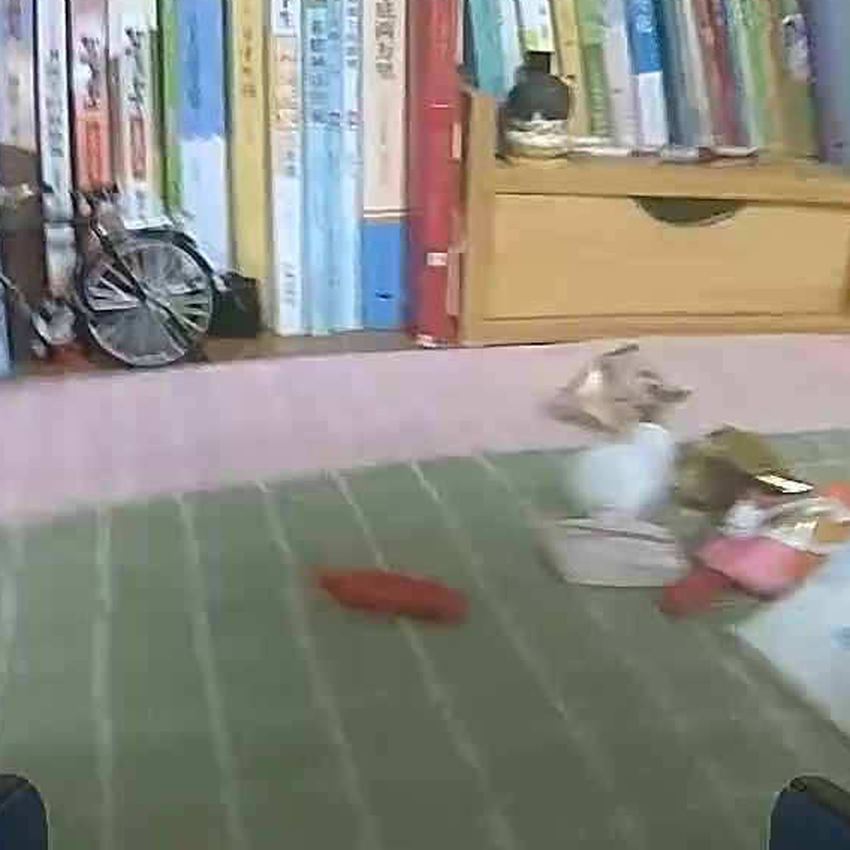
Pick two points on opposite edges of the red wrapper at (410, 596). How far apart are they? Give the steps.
Actual size ≈ 4.7 cm
Opposite edges: (316, 583), (467, 604)
Size in pixels = sqrt((467 - 316)^2 + (604 - 583)^2) = 152 px
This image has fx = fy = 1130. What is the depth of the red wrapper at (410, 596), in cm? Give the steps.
Distance from the camera = focal length * actual size / size in pixels = 1130 * 4.7 / 152 = 34.9 cm
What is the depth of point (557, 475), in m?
0.428
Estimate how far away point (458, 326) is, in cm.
57.5
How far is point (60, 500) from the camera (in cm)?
39.8
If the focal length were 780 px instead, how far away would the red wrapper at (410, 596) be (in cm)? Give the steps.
Distance from the camera = focal length * actual size / size in pixels = 780 * 4.7 / 152 = 24.1 cm
